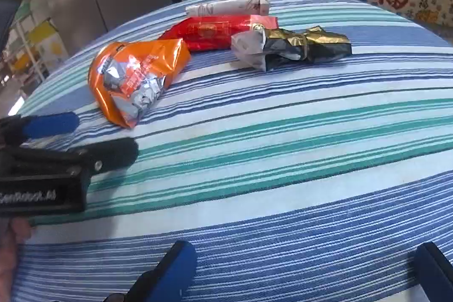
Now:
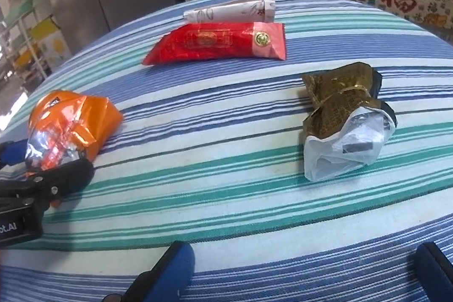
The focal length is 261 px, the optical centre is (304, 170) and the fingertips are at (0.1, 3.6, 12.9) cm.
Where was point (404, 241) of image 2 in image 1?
[389, 197]
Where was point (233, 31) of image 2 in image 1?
[232, 23]
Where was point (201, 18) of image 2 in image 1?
[202, 12]
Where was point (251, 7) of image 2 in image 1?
[248, 2]
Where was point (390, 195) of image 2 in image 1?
[374, 158]
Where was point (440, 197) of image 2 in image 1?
[422, 161]
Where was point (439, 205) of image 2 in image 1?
[421, 168]
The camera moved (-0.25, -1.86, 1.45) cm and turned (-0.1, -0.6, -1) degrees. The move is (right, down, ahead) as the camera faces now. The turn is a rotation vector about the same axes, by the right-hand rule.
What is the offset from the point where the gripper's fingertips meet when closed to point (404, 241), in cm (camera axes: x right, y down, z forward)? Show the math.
In image 1: (389, 197)
Lens distortion: too large to triangulate
Depth by eye ≈ 11.1 cm
Right of the camera ≈ 4.7 cm
Down from the camera ≈ 3.3 cm
Offset = (right, down, depth) - fingertips = (4.7, 3.3, 11.1) - (0.1, 3.6, 12.9) = (4.6, -0.3, -1.8) cm
If I closed now, would that point be between the fingertips? maybe
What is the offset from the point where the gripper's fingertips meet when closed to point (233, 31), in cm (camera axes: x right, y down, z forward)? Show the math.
In image 1: (232, 23)
Lens distortion: too large to triangulate
Depth by eye ≈ 18.3 cm
Right of the camera ≈ -5.7 cm
Down from the camera ≈ -11.1 cm
Offset = (right, down, depth) - fingertips = (-5.7, -11.1, 18.3) - (0.1, 3.6, 12.9) = (-5.8, -14.7, 5.4) cm
If I closed now, would that point be between the fingertips? no
